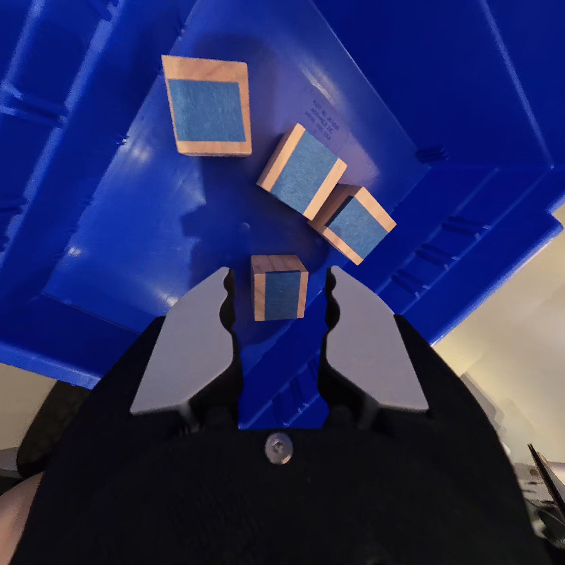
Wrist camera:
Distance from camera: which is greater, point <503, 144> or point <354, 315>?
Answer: Point <503, 144>
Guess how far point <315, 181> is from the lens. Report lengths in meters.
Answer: Around 0.144 meters
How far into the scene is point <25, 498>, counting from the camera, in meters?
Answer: Around 0.205 meters
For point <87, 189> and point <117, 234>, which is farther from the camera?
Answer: Point <117, 234>
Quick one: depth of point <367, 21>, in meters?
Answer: Around 0.127 meters
